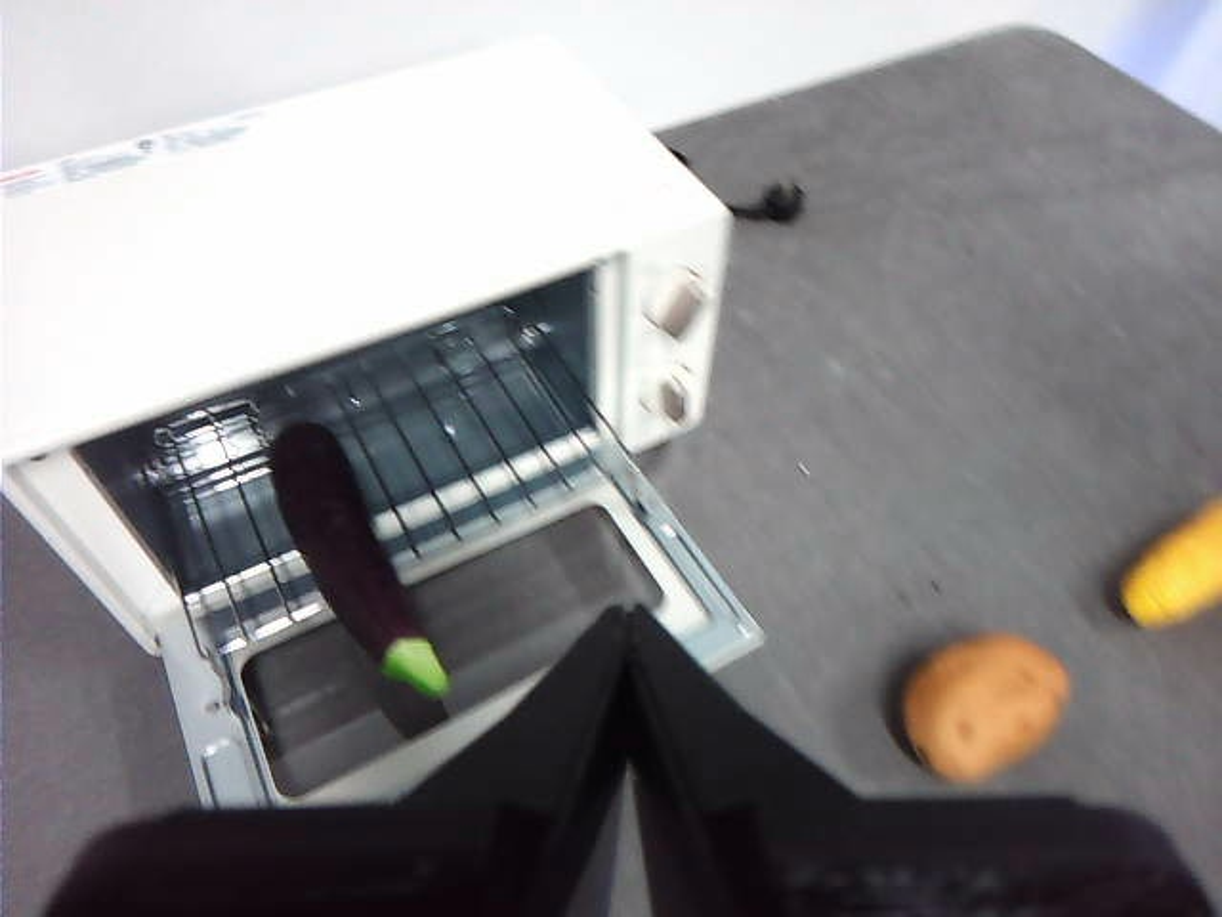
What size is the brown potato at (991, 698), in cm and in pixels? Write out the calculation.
Actual size ≈ 9.1 cm
Edge pixels: (911, 742), (1059, 662)
Size in the image = √((1059 - 911)² + (742 - 662)²) = 168 px
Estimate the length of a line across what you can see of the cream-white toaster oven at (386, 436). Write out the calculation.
Actual size ≈ 36.3 cm
Edge pixels: (35, 524), (711, 355)
Size in the image = √((711 - 35)² + (524 - 355)²) = 697 px
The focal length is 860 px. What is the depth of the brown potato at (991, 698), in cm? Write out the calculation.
Depth = focal length × actual size / size in the image = 860 × 9.1 / 168 = 46.6 cm
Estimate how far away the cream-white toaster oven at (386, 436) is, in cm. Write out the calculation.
Depth = focal length × actual size / size in the image = 860 × 36.3 / 697 = 44.8 cm
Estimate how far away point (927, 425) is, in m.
0.64
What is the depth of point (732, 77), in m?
0.87
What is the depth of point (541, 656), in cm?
52.1
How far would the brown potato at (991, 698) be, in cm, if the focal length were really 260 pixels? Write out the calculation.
Depth = focal length × actual size / size in the image = 260 × 9.1 / 168 = 14.1 cm
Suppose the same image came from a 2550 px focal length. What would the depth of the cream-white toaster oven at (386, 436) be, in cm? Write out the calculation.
Depth = focal length × actual size / size in the image = 2550 × 36.3 / 697 = 132.8 cm
